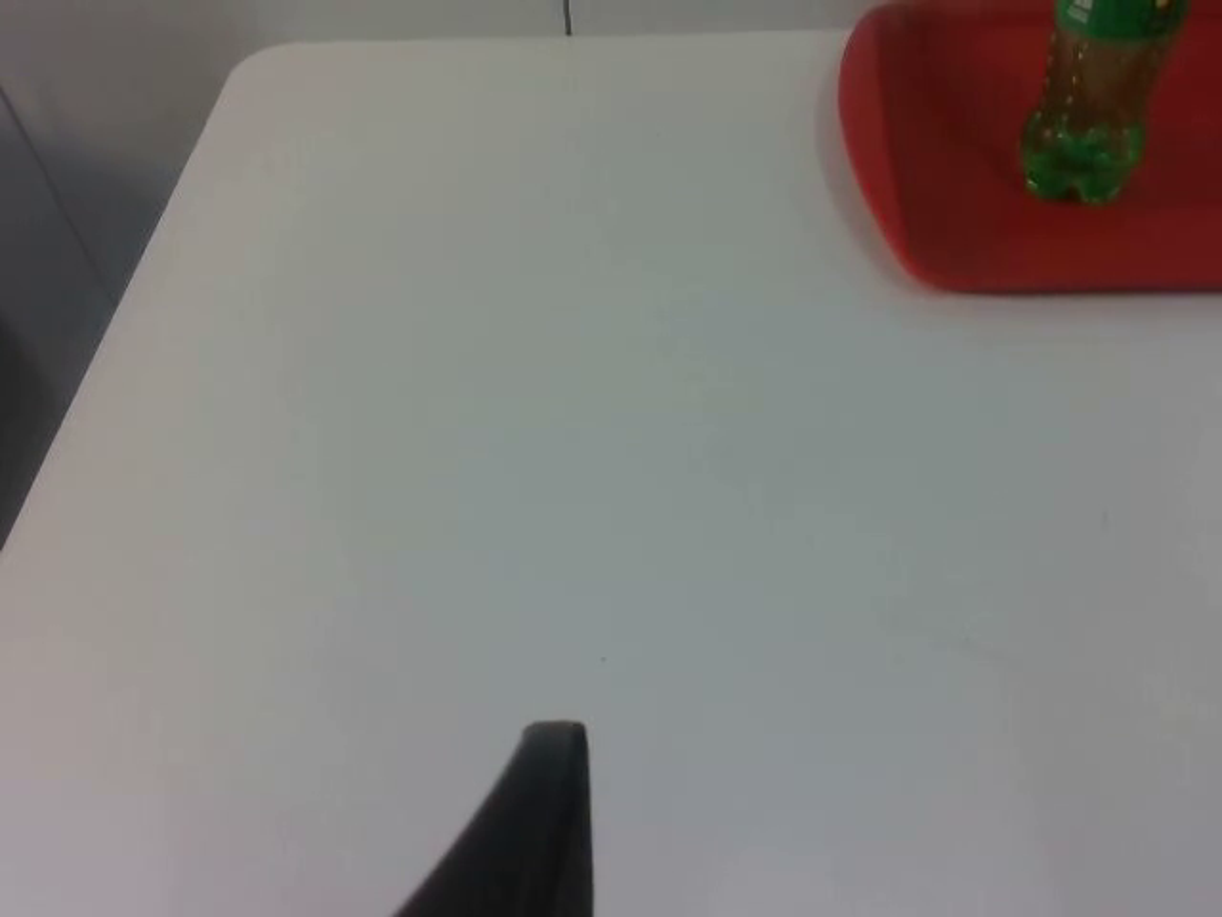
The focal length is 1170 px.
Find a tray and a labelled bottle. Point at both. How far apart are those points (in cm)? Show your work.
Tray: pixel (993, 230), depth ≈ 59.9 cm
Labelled bottle: pixel (1089, 115), depth ≈ 57.4 cm
Difference across the image ≈ 6.3 cm
Depth difference = 59.9 - 57.4 = 2.5 cm
Distance = sqrt(difference across the image^2 + depth difference^2) = sqrt(6.3^2 + 2.5^2) = 6.8 cm
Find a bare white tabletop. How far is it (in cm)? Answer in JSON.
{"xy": [573, 421], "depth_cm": 53.5}
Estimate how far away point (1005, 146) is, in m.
0.643
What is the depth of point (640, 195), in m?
0.639
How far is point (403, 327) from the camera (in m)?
0.582
